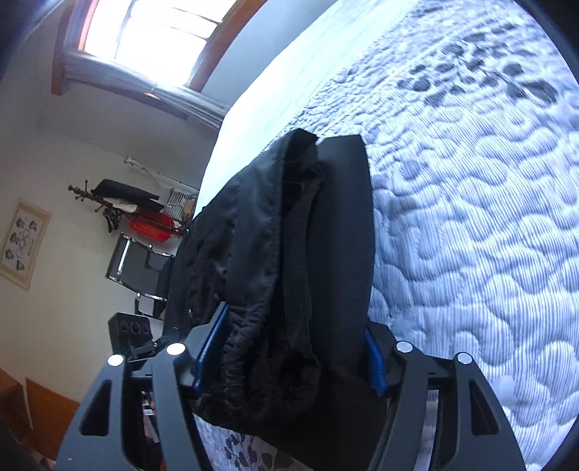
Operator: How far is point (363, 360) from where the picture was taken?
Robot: It's 8.5 cm away.
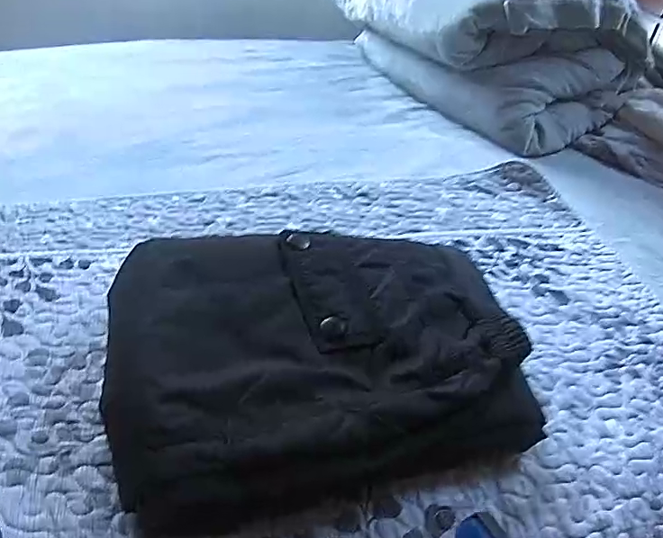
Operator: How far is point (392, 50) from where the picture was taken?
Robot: It's 128.9 cm away.
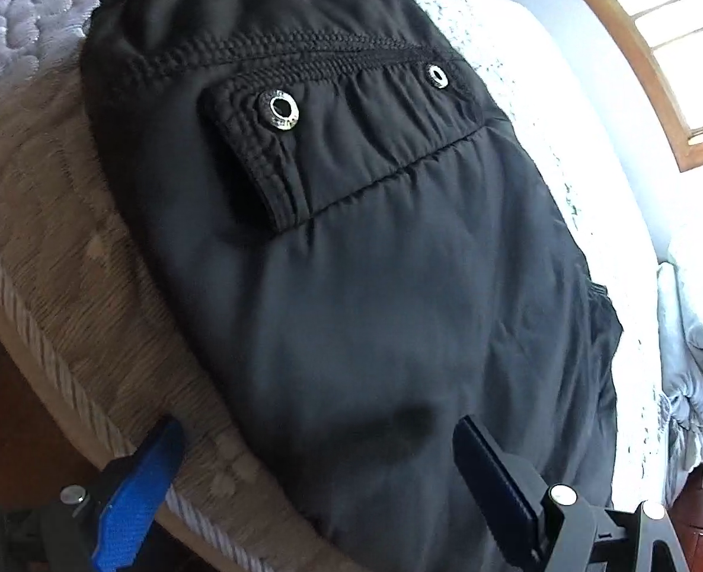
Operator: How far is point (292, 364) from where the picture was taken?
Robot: It's 10.2 cm away.
